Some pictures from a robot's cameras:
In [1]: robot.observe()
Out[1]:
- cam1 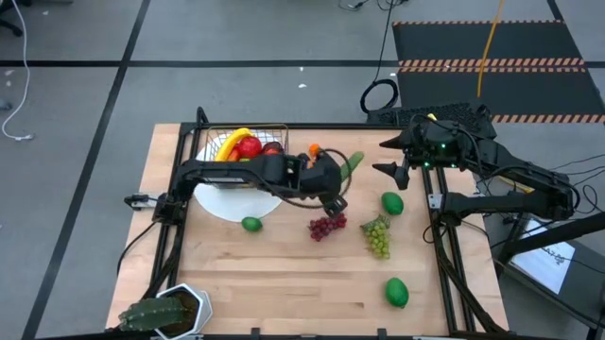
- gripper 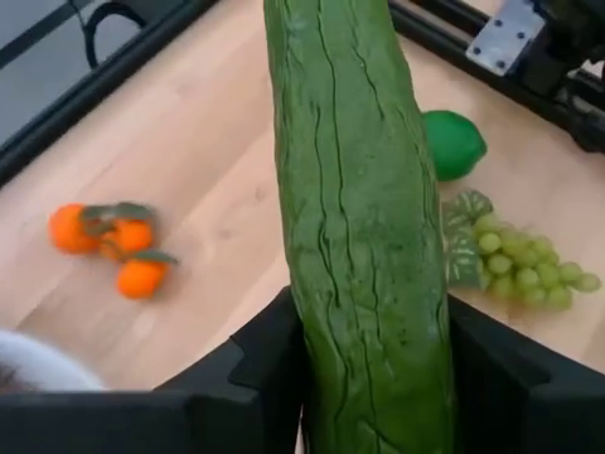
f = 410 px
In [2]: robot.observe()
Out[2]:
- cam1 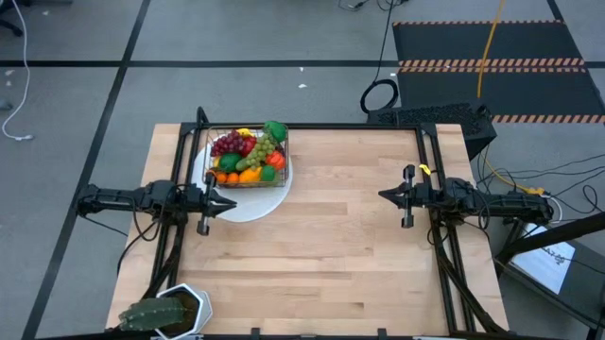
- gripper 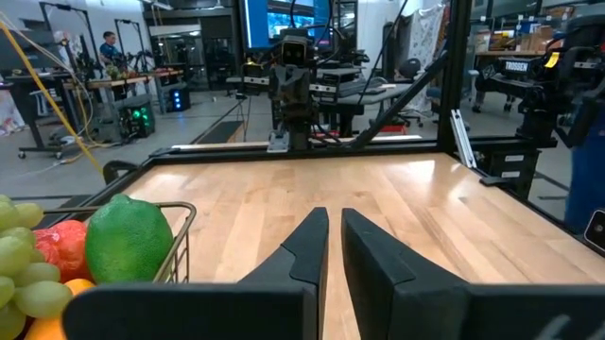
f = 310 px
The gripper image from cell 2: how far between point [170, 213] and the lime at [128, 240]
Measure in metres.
0.351 m
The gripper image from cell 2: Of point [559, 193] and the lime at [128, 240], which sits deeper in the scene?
point [559, 193]
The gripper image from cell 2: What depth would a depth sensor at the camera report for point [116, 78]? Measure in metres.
4.555 m
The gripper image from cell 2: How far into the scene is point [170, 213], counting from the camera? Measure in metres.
0.511 m
